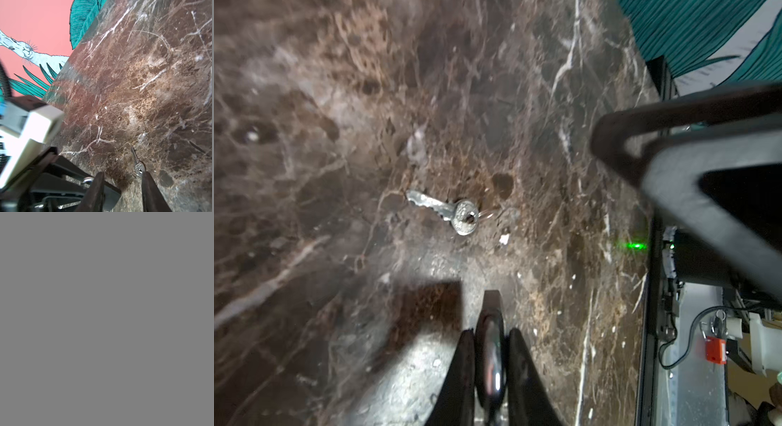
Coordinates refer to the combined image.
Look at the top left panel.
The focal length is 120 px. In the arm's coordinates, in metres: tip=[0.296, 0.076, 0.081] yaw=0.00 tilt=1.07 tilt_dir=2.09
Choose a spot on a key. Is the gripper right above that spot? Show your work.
Key: pixel (137, 163)
Where the gripper would land: (159, 173)
Gap right in the picture ≈ -0.032 m
Gap up in the picture ≈ 0.010 m
Picture right, in the arm's axes = (cos(yaw), sin(yaw)) = (cos(0.00), sin(0.00)) = (1.000, 0.000)
Picture up, in the arm's axes = (-sin(yaw), cos(yaw)) = (0.000, 1.000)
Move = gap right × picture right + gap up × picture up = -0.032 × (1.000, 0.000) + 0.010 × (0.000, 1.000) = (-0.032, 0.010) m
New position = tip + move = (0.296, 0.076) + (-0.032, 0.010) = (0.264, 0.086) m
Distance to move = √((-0.032)² + 0.010²) = 0.034 m
Lined up (within 0.02 m)? 0.034 ≥ 0.02, so no
